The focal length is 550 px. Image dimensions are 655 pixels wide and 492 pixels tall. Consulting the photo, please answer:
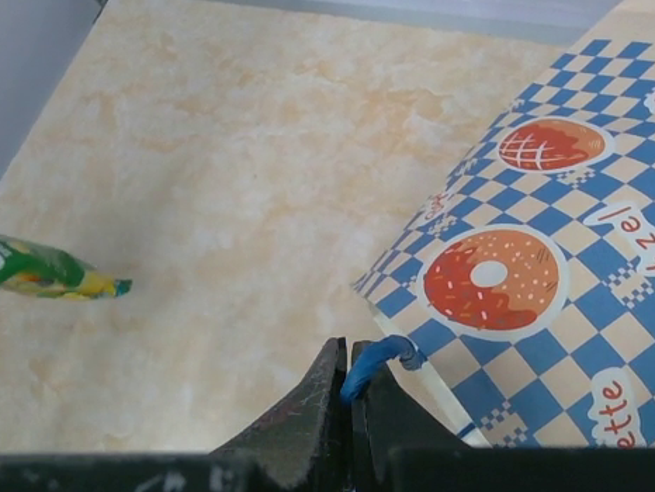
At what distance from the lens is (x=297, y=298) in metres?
0.461

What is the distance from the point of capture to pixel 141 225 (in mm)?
555

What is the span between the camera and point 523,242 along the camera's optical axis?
168 mm

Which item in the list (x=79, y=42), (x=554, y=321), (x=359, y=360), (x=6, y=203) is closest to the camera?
(x=359, y=360)

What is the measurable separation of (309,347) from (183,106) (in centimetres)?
30.8

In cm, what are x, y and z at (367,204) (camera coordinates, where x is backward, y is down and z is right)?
(-46.9, -3.5, 3.5)

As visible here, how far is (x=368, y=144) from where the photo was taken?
491mm

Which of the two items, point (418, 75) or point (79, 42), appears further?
point (79, 42)

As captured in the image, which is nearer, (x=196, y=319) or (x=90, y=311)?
(x=196, y=319)

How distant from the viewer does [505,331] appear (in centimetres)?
15.3

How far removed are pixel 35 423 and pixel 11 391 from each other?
0.049 metres

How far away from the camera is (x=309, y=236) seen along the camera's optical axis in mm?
478

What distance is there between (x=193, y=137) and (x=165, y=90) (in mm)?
80

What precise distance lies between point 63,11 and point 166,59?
21.0cm

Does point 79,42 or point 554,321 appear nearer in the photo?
point 554,321

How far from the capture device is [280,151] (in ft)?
1.724

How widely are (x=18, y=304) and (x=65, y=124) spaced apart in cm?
21.4

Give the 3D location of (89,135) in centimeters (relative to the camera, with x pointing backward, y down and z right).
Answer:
(-63.4, -12.2, -26.3)

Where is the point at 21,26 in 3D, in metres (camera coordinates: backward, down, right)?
(-0.701, -0.265, -0.368)

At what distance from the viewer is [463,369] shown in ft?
0.492

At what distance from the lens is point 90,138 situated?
2.071 ft

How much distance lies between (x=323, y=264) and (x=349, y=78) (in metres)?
0.187

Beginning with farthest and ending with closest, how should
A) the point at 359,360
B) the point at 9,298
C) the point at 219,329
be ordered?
1. the point at 9,298
2. the point at 219,329
3. the point at 359,360
